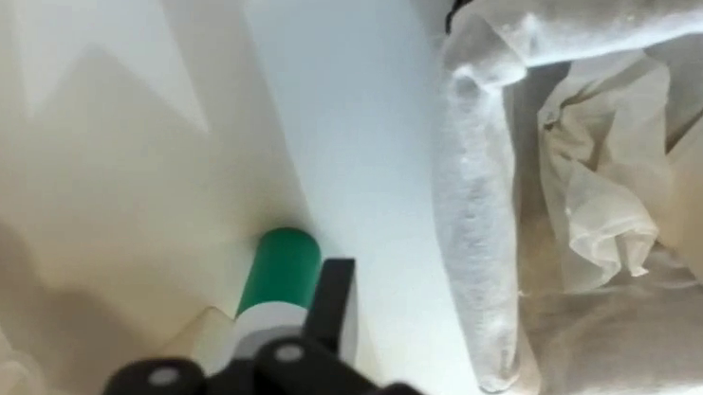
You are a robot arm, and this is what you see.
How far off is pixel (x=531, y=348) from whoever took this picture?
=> ~9.8 inches
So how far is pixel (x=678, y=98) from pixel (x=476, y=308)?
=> ~4.5 inches
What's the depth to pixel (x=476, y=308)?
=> ~8.8 inches
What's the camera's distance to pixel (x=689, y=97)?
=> ~10.0 inches
